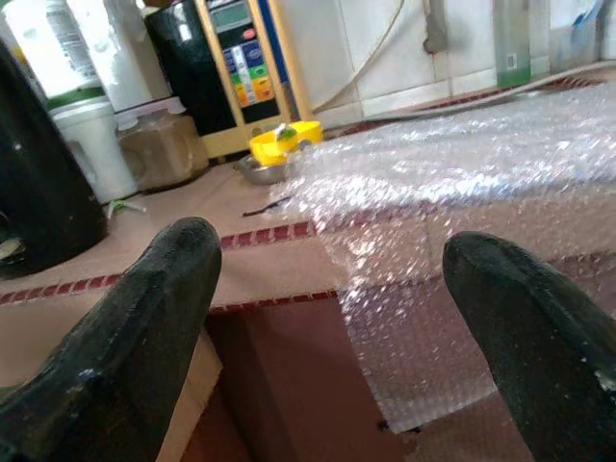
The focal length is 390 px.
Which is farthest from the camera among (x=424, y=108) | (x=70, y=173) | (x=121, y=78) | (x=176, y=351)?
(x=424, y=108)

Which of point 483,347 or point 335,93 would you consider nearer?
point 483,347

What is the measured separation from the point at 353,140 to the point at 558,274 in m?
0.405

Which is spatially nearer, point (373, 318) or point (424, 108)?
point (373, 318)

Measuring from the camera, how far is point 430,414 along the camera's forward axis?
41.8 cm

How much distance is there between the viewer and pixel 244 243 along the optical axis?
0.389 meters

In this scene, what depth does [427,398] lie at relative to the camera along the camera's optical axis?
0.405 metres

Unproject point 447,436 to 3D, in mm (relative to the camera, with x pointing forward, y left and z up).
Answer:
(529, -184, -282)

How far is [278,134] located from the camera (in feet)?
1.657

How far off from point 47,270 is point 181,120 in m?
0.340

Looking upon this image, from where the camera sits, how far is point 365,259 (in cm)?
36.1

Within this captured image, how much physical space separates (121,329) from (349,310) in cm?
32.6

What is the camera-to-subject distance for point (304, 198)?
1.275 ft

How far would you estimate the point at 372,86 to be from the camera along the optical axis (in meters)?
0.836

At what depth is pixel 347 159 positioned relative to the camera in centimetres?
42.4

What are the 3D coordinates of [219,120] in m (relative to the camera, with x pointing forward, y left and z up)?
(0.737, 0.175, 0.208)

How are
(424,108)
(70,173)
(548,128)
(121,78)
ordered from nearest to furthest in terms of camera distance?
(548,128), (70,173), (121,78), (424,108)

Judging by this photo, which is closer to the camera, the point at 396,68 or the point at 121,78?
the point at 121,78

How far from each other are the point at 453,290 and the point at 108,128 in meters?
0.737

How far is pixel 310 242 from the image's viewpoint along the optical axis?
37.4cm

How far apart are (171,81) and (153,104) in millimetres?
87

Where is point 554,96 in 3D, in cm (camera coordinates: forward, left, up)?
(42.4, -26.5, 14.6)

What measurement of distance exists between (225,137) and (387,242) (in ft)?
1.630
